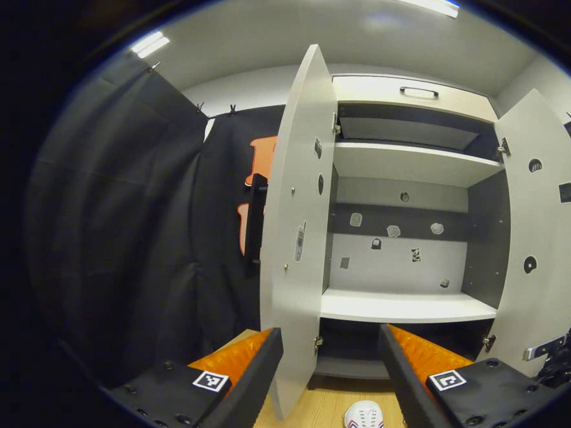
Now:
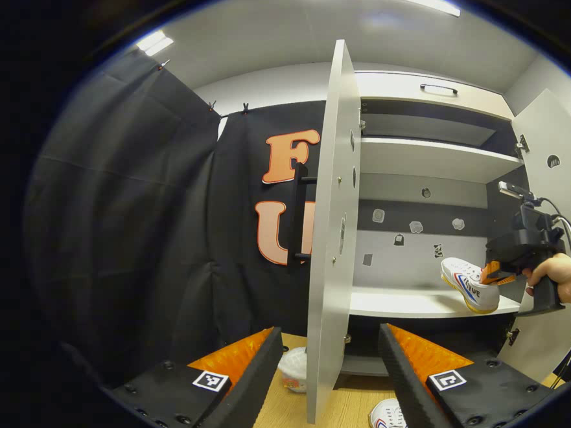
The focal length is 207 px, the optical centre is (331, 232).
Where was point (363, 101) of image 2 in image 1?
[341, 105]
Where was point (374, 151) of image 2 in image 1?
[351, 156]
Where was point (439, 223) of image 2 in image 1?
[417, 228]
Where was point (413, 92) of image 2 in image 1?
[393, 96]
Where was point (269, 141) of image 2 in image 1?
[253, 143]
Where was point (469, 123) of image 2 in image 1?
[451, 127]
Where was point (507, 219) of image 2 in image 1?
[488, 224]
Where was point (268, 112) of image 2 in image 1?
[254, 114]
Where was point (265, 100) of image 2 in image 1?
[253, 102]
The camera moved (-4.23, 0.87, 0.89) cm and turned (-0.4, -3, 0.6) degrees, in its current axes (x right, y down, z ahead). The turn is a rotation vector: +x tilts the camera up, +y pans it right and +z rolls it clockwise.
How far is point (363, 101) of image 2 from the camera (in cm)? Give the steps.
Match in image 1: (341, 105)
Lens distortion: too large to triangulate
Depth by eye ≈ 48.9 cm
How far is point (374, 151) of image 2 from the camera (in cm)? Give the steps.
Match in image 1: (351, 156)
Lens distortion: too large to triangulate
Depth by eye ≈ 55.3 cm
